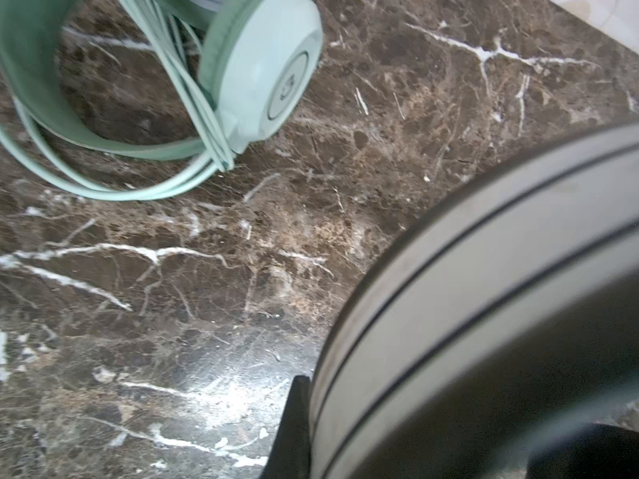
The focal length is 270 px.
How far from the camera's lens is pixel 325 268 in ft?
0.890

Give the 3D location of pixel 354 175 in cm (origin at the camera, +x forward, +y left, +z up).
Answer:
(27.4, -3.5, 6.1)

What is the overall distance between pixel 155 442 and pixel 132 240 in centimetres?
17.0

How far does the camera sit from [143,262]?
0.229 m

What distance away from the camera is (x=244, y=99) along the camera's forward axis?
169 mm

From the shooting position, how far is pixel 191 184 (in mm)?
212

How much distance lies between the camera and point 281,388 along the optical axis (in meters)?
0.266

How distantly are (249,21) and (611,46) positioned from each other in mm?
489

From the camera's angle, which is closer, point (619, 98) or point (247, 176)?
point (247, 176)

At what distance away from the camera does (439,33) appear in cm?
29.1

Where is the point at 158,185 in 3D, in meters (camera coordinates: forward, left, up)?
(0.184, 0.112, 0.035)

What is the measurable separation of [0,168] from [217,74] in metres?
0.190

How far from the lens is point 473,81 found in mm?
305

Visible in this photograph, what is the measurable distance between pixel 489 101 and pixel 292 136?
0.237m

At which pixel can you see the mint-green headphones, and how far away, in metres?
(260, 70), 0.160 metres

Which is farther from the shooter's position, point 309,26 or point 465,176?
point 465,176

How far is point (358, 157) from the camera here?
0.900 feet

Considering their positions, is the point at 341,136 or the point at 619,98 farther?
the point at 619,98
